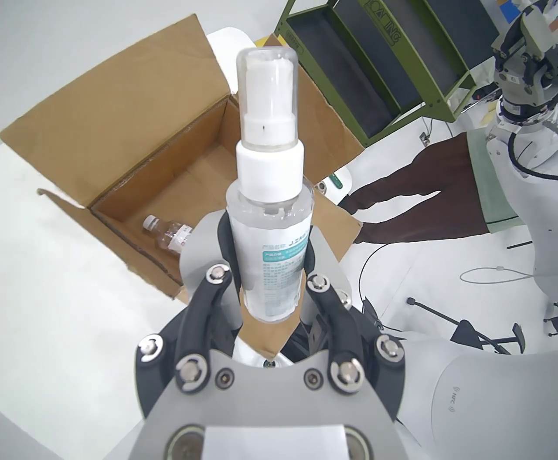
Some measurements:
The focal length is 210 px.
(1) Say the depth of the open cardboard box at (130,126).
Solution: 282 mm
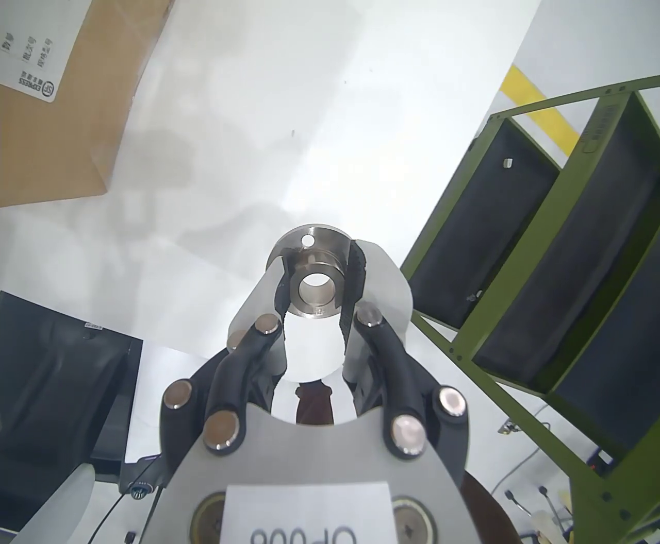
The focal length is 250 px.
(2) Say the depth of the point at (106,124).
Solution: 155 mm
